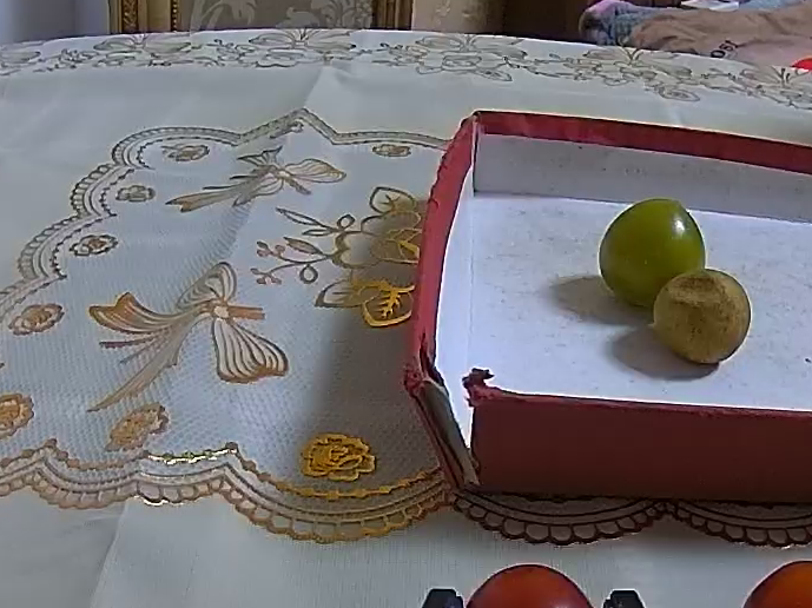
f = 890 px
Which side should I shove the small yellow fruit located at 700,316 from, right or left, so it slides out of the frame across the more distant side edge?

right

Seen through the front of a slide of this image, which side holds the small yellow fruit located at 700,316, right or left?

right

